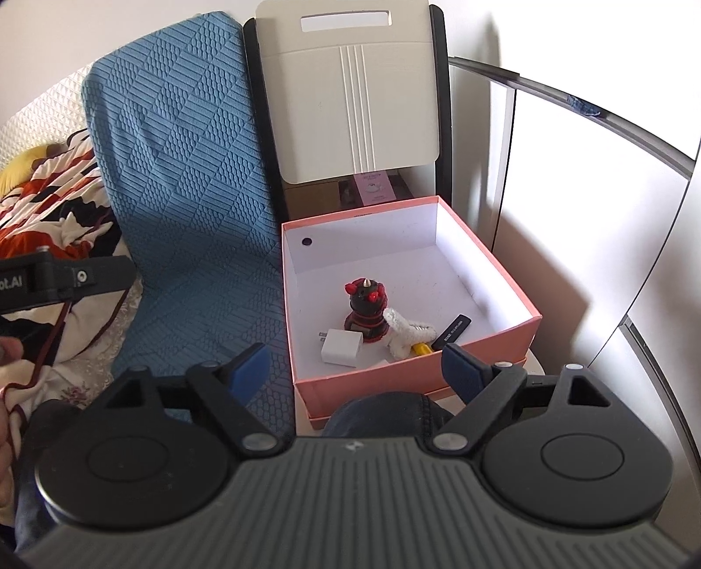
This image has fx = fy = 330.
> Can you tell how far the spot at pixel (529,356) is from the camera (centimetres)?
The spot at pixel (529,356) sits about 43.1 cm away.
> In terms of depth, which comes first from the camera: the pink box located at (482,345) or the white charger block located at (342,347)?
The pink box.
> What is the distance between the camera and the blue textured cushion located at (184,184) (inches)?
20.5 in or so.
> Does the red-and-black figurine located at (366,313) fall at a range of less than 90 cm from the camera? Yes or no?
Yes.
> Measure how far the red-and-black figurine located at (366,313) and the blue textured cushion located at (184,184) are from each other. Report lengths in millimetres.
Roughly 403 mm.
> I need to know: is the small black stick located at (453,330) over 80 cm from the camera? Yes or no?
No.
